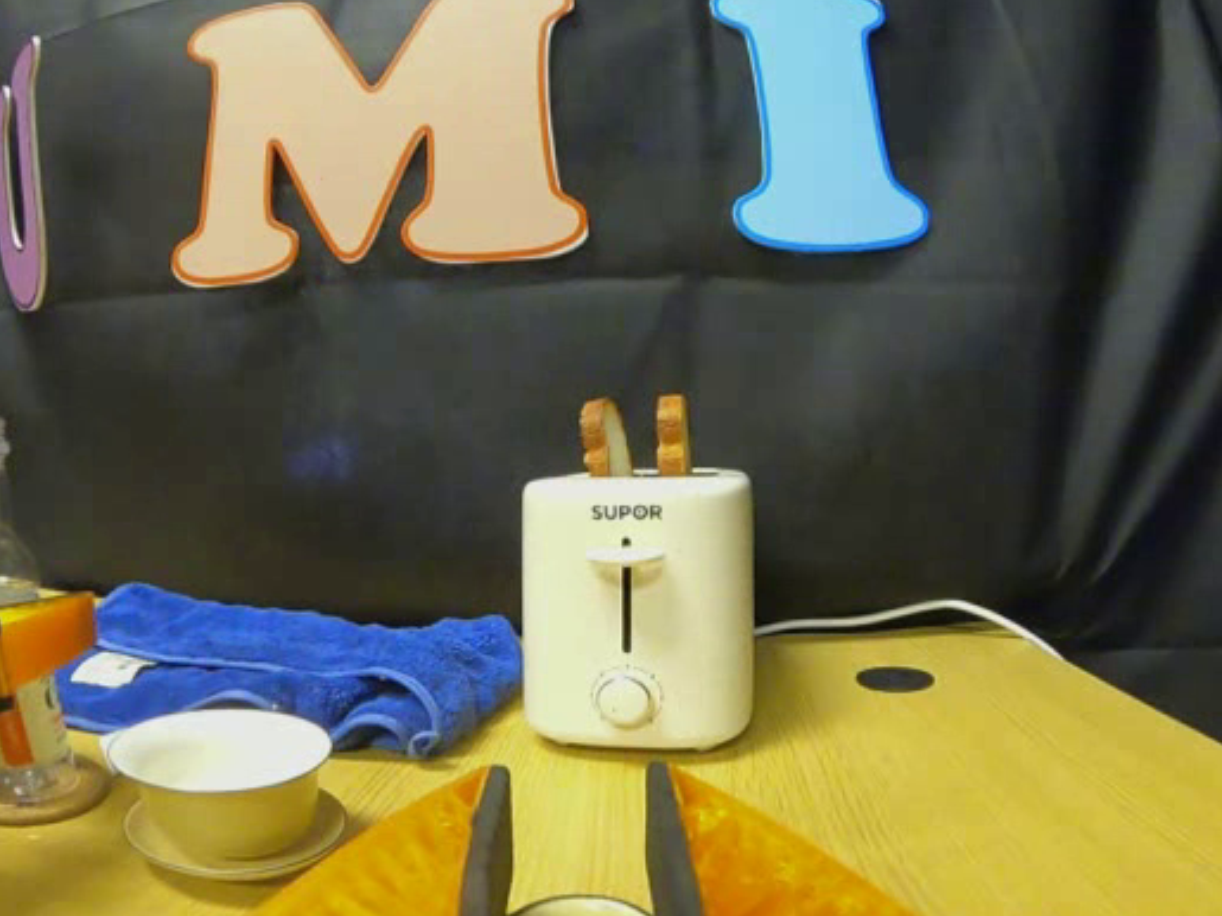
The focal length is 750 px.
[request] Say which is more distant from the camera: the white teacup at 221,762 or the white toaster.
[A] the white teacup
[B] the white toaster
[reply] [B] the white toaster
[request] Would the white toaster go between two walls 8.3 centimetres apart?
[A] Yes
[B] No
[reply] [B] No
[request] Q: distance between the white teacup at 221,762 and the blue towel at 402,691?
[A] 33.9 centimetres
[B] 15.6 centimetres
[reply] [B] 15.6 centimetres
